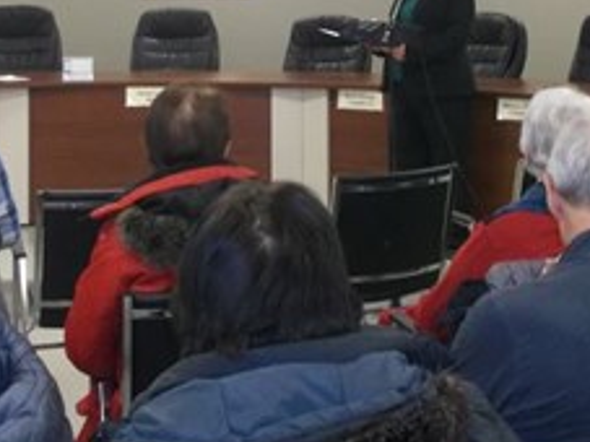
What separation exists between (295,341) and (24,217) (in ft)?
19.9

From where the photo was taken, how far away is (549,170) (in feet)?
7.21

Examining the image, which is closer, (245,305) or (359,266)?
(245,305)

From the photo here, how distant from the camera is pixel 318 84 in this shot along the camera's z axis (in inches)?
290

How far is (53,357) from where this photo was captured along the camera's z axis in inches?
213

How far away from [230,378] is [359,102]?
5.79 metres

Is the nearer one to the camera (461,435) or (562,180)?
(461,435)

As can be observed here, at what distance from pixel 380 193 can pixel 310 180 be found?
3.36 meters

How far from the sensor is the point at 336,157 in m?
7.42

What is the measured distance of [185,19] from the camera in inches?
335

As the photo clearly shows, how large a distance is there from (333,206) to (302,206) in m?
2.35

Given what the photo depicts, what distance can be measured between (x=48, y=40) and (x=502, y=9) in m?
3.36

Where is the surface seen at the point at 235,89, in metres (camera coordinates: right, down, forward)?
(-0.31, -0.67, 7.47)

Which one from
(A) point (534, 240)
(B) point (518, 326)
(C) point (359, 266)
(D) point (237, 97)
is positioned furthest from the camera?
(D) point (237, 97)

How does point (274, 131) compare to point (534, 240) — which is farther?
point (274, 131)

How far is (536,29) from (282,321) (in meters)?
8.66

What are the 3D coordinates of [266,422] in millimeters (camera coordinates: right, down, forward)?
(-28, 202, 1470)

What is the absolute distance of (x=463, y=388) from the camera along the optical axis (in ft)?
5.10

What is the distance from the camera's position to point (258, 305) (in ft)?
5.63

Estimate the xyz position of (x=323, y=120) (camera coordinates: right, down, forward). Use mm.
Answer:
(147, -511, 7414)

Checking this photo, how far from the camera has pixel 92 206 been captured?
13.0ft

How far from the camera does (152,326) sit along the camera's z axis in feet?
9.29

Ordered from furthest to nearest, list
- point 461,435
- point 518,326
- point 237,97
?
point 237,97 > point 518,326 > point 461,435
